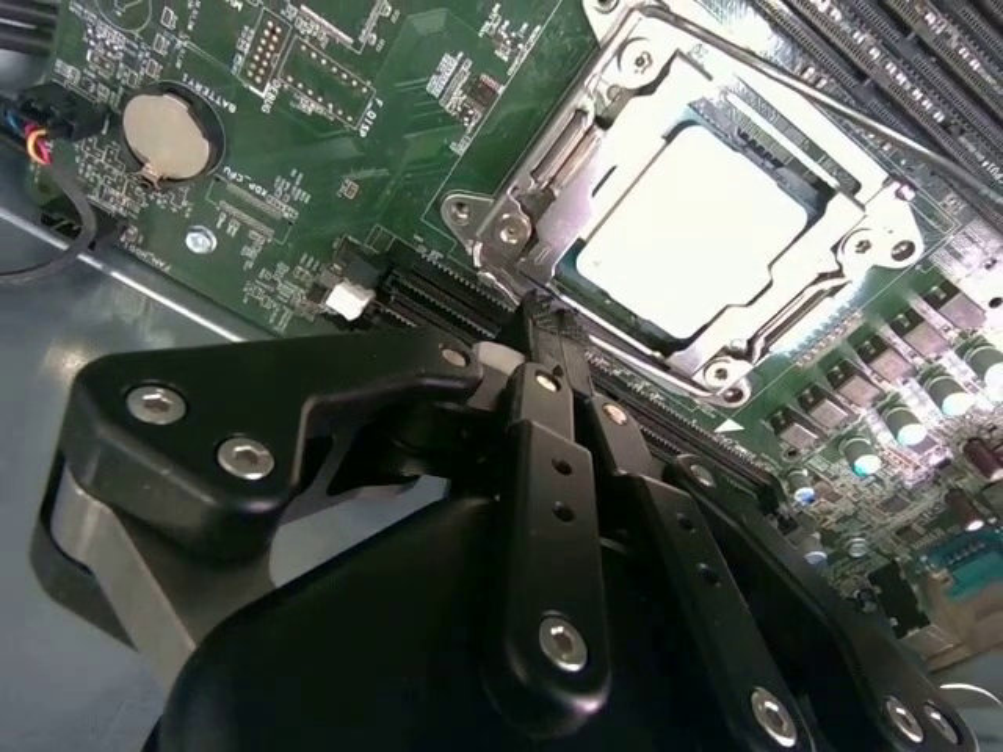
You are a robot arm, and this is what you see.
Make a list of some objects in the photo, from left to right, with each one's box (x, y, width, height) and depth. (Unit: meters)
1. black cable connector: [14, 81, 94, 62]; 0.135 m
2. green motherboard: [50, 0, 953, 595]; 0.143 m
3. cylindrical capacitor: [787, 468, 30, 36]; 0.191 m
4. cylindrical capacitor: [796, 533, 33, 34]; 0.206 m
5. cylindrical capacitor: [840, 437, 42, 41]; 0.180 m
6. cylindrical capacitor: [846, 537, 24, 22]; 0.211 m
7. cylindrical capacitor: [881, 406, 47, 42]; 0.172 m
8. cylindrical capacitor: [923, 374, 52, 43]; 0.165 m
9. cylindrical capacitor: [945, 489, 41, 44]; 0.189 m
10. cylindrical capacitor: [962, 439, 41, 42]; 0.178 m
11. cylindrical capacitor: [964, 345, 39, 45]; 0.161 m

